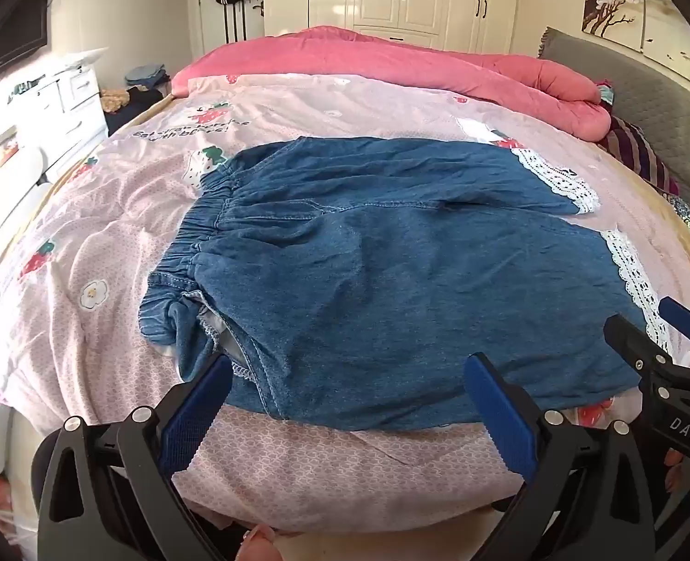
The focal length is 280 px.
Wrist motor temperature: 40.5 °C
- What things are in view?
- Denim shorts or pants, bed, pink blanket, striped fabric, cabinets, drawers, wall art, gripper jaws
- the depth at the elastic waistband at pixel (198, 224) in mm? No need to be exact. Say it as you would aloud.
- two hundred nine millimetres
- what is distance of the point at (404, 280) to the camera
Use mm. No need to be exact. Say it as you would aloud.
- one hundred ninety-three millimetres
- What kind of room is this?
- A bedroom
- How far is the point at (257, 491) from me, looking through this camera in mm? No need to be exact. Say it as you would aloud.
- one hundred twenty-nine millimetres
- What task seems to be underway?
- Folding or flattening clothing
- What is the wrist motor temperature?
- 40.5 °C
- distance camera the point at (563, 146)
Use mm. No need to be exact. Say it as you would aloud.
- four hundred seventy-one millimetres
